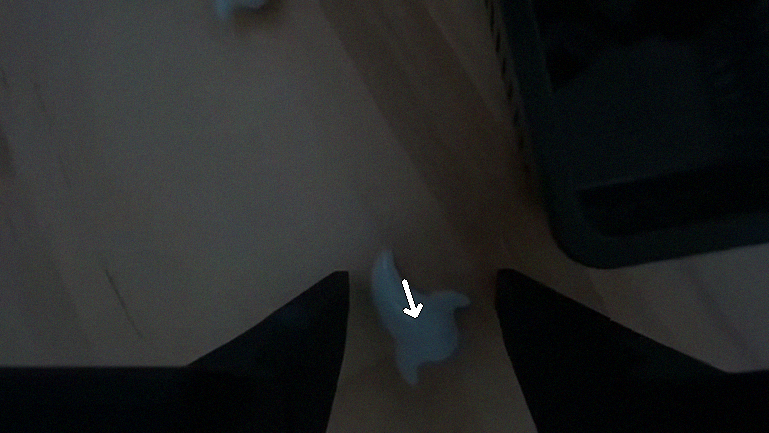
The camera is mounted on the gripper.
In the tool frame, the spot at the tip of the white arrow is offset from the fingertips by 0.2 cm to the left, 0.8 cm down and 0.3 cm back.
